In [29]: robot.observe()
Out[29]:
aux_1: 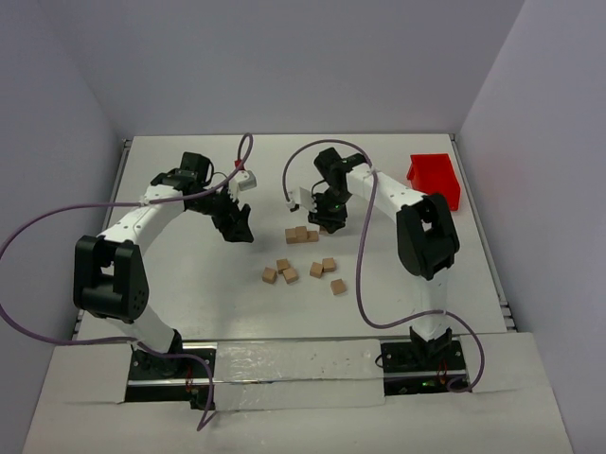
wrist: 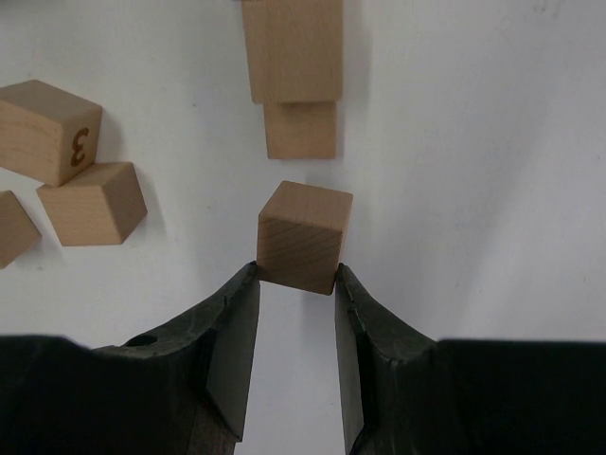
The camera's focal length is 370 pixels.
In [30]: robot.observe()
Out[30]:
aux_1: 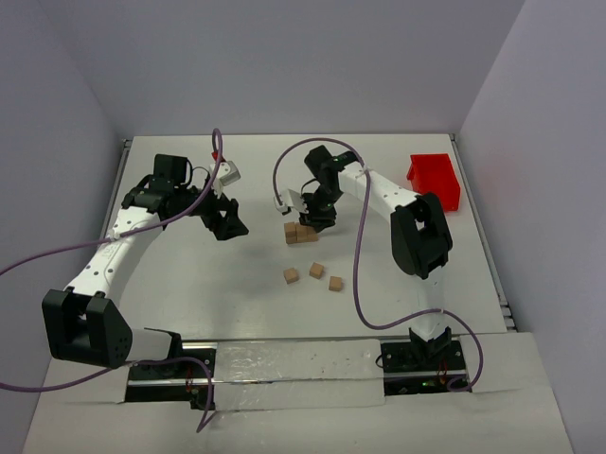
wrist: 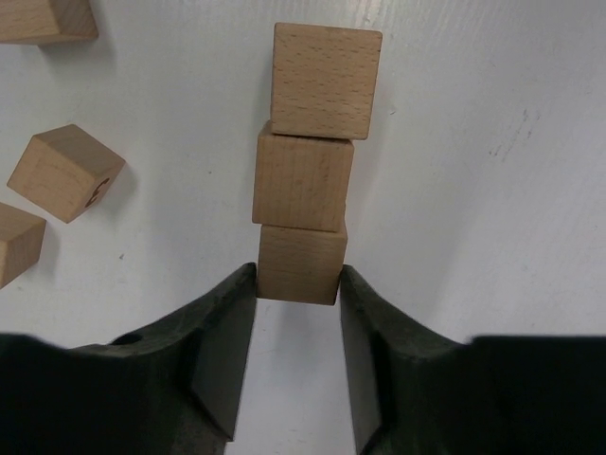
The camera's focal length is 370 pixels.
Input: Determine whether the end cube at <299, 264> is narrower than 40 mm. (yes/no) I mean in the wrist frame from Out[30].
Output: yes
